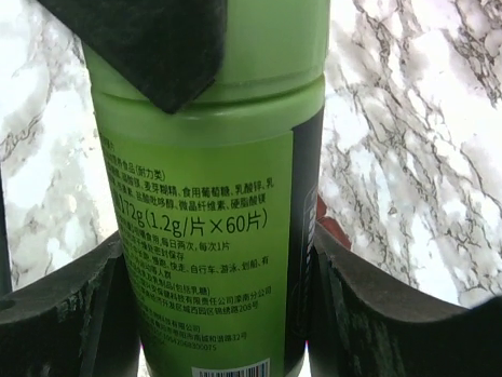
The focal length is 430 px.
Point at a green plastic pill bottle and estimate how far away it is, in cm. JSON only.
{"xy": [208, 179], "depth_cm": 7.7}
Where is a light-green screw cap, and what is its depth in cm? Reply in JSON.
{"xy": [272, 28], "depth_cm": 6.7}
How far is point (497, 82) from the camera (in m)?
0.330
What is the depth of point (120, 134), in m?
0.078
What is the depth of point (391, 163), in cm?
31.5
